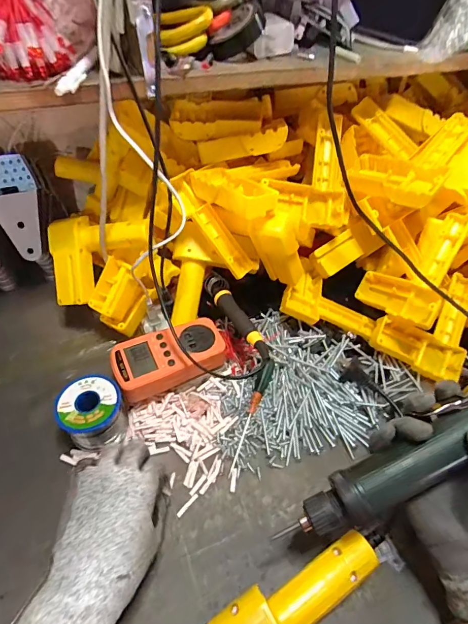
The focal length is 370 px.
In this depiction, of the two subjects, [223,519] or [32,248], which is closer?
[223,519]

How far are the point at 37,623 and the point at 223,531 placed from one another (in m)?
0.17

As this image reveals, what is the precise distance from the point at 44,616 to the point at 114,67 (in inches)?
17.43

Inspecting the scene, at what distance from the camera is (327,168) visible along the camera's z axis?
0.50 meters

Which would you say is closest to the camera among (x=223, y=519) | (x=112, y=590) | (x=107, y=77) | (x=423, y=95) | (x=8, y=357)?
(x=112, y=590)

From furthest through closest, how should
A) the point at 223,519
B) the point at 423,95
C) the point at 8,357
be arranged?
the point at 423,95, the point at 8,357, the point at 223,519

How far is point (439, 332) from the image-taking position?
1.640 ft

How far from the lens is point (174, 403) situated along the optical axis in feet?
1.45

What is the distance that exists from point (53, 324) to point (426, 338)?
1.704 feet

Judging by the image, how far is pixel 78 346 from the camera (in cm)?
51.7

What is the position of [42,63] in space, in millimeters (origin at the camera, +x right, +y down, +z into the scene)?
(-172, -223, 334)

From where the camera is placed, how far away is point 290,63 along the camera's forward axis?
0.42 metres

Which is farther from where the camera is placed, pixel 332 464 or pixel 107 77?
pixel 332 464

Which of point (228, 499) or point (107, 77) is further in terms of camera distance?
point (228, 499)

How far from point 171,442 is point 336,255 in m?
0.33

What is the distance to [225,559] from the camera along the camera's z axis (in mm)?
355

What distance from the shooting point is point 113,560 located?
27.7 cm

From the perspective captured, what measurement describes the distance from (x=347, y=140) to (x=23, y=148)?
1.531 ft

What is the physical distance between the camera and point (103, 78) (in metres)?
0.33

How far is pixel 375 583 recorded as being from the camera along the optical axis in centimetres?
34.2

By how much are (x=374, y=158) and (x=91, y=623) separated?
1.794ft

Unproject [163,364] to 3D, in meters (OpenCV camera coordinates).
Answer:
(-0.079, 0.060, 0.420)

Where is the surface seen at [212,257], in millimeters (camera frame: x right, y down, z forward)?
(-27, -70, 477)
